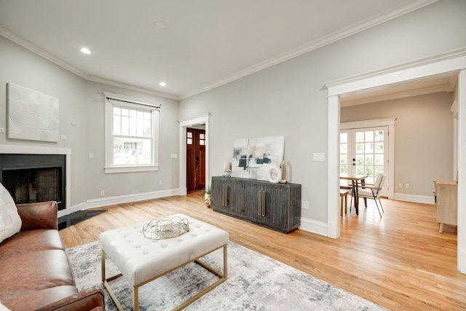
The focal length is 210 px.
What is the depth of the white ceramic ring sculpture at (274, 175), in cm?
331.1
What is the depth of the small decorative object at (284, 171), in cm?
329.7
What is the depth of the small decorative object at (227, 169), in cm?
421.5
